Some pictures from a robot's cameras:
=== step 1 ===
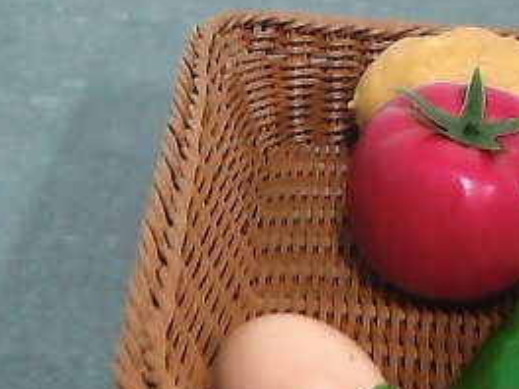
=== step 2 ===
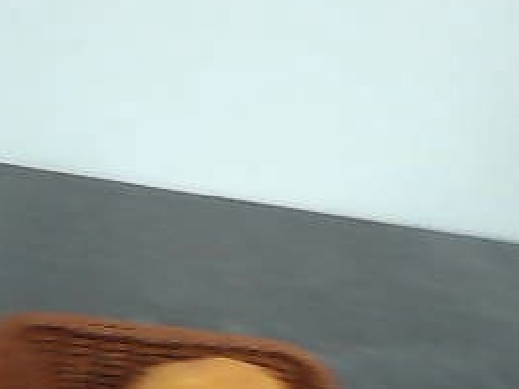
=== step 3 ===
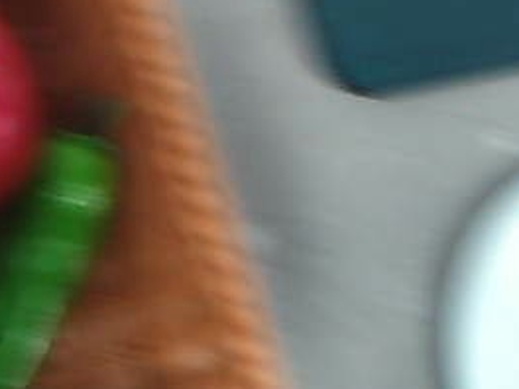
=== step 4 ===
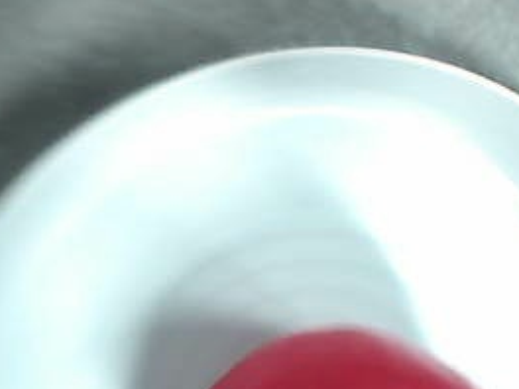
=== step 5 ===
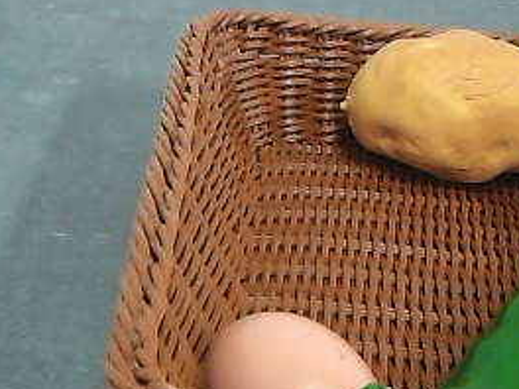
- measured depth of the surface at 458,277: 357 millimeters
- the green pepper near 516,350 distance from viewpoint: 278 millimeters
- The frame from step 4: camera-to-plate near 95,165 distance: 190 millimeters
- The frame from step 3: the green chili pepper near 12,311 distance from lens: 294 millimeters
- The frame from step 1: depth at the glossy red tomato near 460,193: 300 millimeters
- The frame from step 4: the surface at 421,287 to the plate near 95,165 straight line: 84 millimeters
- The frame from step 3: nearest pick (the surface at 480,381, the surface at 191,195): the surface at 191,195
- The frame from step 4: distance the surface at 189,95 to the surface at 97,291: 49 millimeters
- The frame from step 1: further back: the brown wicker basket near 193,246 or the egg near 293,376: the brown wicker basket
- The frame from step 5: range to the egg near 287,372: 241 millimeters
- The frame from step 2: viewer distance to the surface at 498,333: 720 millimeters
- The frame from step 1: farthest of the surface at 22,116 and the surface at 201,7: the surface at 201,7
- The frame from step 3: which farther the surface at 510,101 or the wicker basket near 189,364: the surface at 510,101
